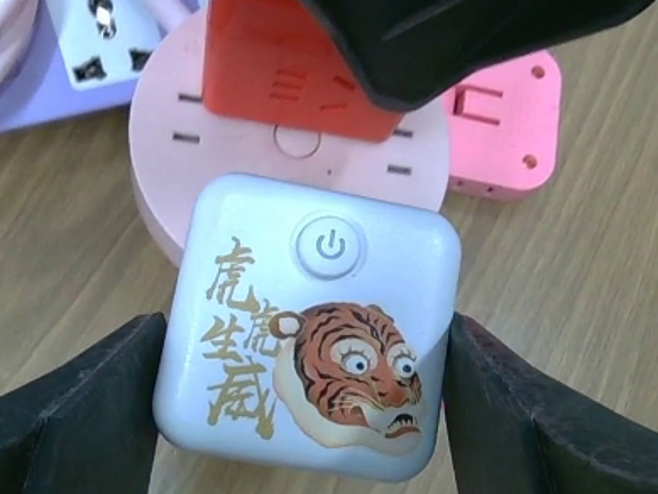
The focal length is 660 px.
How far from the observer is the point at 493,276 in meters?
0.262

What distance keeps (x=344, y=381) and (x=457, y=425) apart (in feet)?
0.083

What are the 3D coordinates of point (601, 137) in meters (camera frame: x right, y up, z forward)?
(0.117, 0.047, 0.284)

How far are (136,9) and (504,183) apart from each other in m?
0.149

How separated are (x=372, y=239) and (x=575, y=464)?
0.226 ft

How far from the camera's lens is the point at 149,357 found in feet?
0.429

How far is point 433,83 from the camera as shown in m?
0.152

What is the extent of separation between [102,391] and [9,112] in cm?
15.8

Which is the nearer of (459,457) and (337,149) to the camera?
(459,457)

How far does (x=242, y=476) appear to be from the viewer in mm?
231

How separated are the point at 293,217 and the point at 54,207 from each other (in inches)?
5.93

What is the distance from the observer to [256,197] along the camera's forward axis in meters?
0.132

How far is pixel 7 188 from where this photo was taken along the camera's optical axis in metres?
0.246

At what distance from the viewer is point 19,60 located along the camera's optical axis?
0.741ft

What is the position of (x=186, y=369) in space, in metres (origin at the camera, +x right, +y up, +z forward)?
(-0.027, -0.023, 0.124)

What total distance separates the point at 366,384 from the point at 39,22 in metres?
0.181

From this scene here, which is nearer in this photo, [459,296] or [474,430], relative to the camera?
[474,430]

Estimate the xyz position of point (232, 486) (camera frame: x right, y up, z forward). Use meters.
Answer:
(-0.034, -0.084, 0.230)

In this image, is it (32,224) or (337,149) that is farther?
(32,224)

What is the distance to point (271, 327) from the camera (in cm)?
12.6

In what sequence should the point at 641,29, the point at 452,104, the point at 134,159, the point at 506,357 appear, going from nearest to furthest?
the point at 506,357
the point at 134,159
the point at 452,104
the point at 641,29

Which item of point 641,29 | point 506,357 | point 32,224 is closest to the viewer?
point 506,357

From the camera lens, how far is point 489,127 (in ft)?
0.853
